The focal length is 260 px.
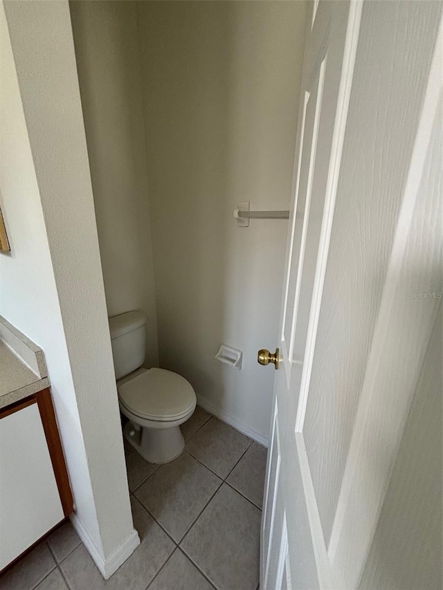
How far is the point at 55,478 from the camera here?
3.55 feet

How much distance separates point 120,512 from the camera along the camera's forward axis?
1.08 m

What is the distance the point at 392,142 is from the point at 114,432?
3.72 feet

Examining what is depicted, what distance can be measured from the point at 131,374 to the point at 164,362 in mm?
392

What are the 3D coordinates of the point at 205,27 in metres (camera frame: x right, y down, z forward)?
(-0.08, -1.31, 1.29)

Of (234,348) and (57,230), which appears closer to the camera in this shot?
(57,230)

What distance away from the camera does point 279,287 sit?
4.56ft

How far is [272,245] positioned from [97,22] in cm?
143

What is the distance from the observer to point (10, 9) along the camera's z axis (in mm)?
553

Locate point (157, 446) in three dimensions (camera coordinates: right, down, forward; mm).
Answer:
(-383, 906, 1568)

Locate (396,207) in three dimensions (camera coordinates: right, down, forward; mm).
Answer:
(140, -70, 210)

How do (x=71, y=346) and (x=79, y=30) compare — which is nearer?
(x=71, y=346)

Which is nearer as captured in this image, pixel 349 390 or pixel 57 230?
pixel 349 390

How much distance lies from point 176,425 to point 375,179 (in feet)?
4.75

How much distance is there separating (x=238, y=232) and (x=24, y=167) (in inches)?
38.7

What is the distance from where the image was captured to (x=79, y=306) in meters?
0.78

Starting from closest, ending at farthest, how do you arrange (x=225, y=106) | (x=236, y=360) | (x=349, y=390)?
(x=349, y=390), (x=225, y=106), (x=236, y=360)

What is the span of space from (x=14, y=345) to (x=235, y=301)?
3.51 ft

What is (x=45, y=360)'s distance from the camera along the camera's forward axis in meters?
0.93

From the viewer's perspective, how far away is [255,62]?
1.19 metres

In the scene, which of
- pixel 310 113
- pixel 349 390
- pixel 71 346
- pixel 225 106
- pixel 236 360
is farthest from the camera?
pixel 236 360

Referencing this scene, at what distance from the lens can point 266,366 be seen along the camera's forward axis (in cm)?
154

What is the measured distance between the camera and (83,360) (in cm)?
82
